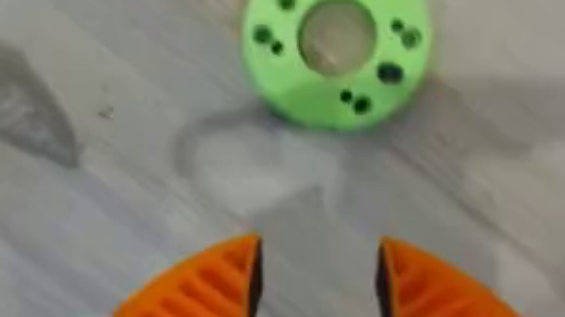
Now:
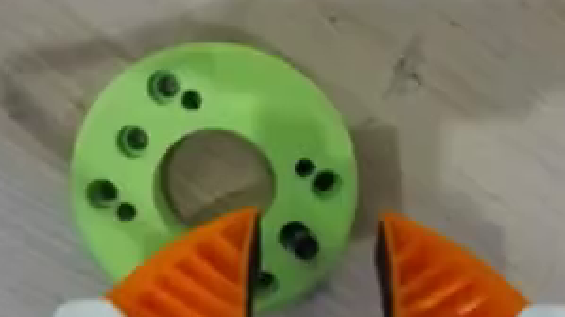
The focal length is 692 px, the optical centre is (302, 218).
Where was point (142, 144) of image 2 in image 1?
[293, 2]
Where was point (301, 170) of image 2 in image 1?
[394, 27]
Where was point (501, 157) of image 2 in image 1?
[533, 37]
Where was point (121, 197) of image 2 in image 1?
[276, 37]
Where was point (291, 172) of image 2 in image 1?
[388, 27]
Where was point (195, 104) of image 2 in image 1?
out of view
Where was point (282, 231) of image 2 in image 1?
[378, 69]
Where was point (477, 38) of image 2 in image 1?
out of view
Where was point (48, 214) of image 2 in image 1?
[220, 56]
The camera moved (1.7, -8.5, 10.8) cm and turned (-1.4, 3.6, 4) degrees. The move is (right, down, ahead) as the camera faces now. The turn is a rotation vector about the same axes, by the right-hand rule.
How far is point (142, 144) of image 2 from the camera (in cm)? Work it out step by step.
In image 1: (293, 2)
Lens distortion: small
Corrected for the turn = (293, 2) rotated by (1.4, -3.6, -4) degrees = (233, -15)
Disparity in y = -15 − 144 = -159 px
Pixels from centre = -15 − 218 = -233 px
Depth = (focal length × move down − pixels from centre × move ahead) / disparity = (692 × (-8.5) − (-233) × 10.8) / (-159) = (-5882 − (-2516.4)) / (-159) = -3365.6 / (-159) = 21.2 cm
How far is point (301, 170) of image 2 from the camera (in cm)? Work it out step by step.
In image 1: (394, 27)
Lens distortion: small
Corrected for the turn = (394, 27) rotated by (1.4, -3.6, -4) degrees = (336, 5)
Disparity in y = 5 − 170 = -165 px
Pixels from centre = 5 − 218 = -213 px
Depth = (focal length × move down − pixels from centre × move ahead) / disparity = (692 × (-8.5) − (-213) × 10.8) / (-165) = (-5882 − (-2300.4)) / (-165) = -3581.6 / (-165) = 21.7 cm
